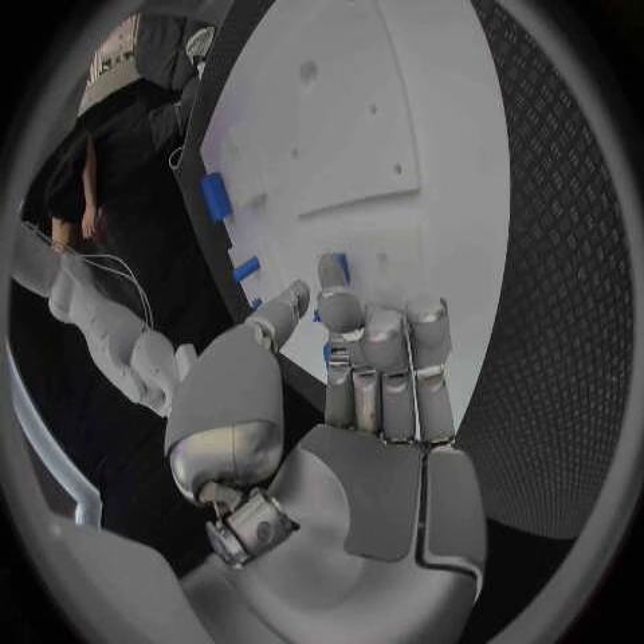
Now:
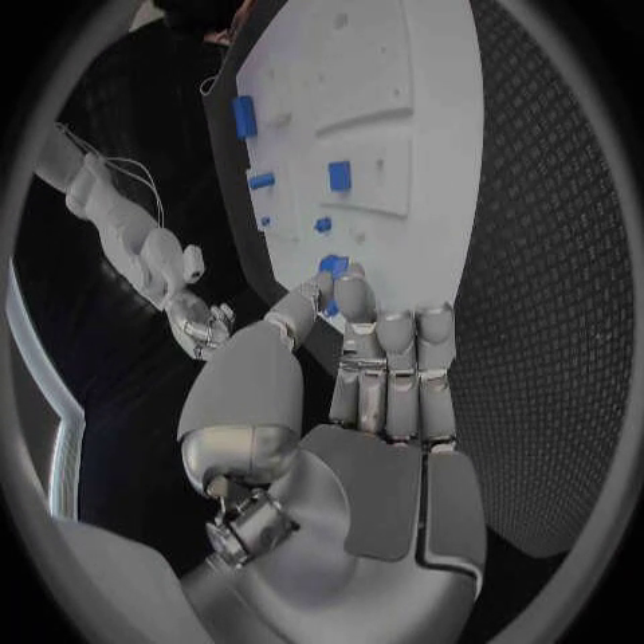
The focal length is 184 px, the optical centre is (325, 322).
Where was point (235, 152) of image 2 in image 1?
[214, 229]
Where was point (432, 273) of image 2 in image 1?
[450, 357]
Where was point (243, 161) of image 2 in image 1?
[224, 240]
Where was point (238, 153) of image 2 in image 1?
[217, 231]
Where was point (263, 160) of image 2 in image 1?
[245, 242]
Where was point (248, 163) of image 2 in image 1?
[230, 242]
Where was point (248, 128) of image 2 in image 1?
[222, 207]
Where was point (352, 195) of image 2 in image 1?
[352, 288]
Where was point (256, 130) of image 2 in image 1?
[232, 210]
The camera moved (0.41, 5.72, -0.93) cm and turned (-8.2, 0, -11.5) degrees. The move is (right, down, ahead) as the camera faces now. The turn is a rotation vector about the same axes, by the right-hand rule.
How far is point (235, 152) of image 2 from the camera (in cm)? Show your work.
In image 1: (214, 229)
Lens distortion: too large to triangulate
Estimated depth ~ 32.9 cm
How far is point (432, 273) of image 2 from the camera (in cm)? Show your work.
In image 1: (450, 357)
Lens distortion: too large to triangulate
Estimated depth ~ 13.8 cm
